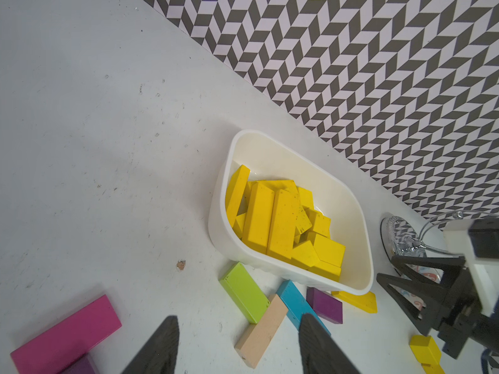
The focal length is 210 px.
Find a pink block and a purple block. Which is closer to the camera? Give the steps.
Pink block: at (58, 347), depth ≈ 15.4 cm
Purple block: at (324, 304), depth ≈ 30.2 cm
Compare the depths: 15.4 < 30.2
Closer: pink block
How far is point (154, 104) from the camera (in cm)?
29.9
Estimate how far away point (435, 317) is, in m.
0.243
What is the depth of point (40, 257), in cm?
17.8
